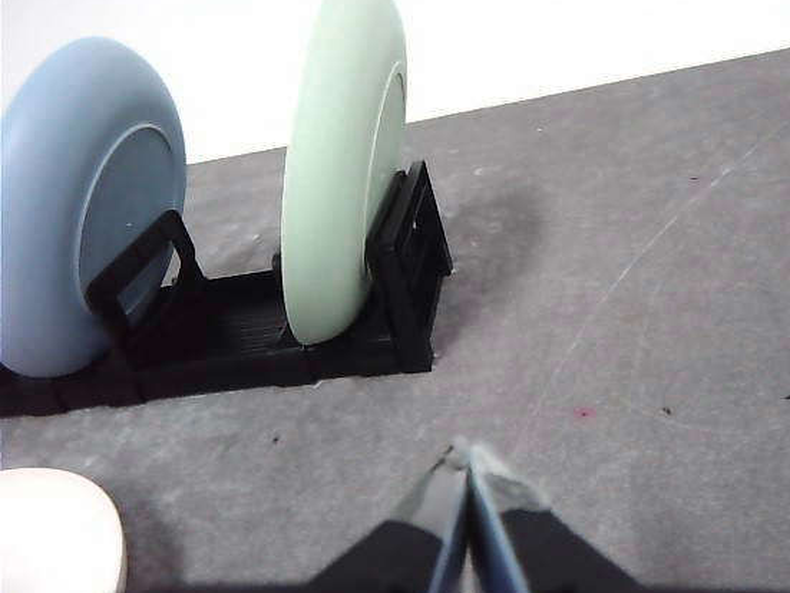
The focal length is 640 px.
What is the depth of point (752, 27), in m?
0.681
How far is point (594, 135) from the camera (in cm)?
59.7
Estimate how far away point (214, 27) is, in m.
0.720
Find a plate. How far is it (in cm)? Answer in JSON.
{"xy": [93, 144], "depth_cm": 32.3}
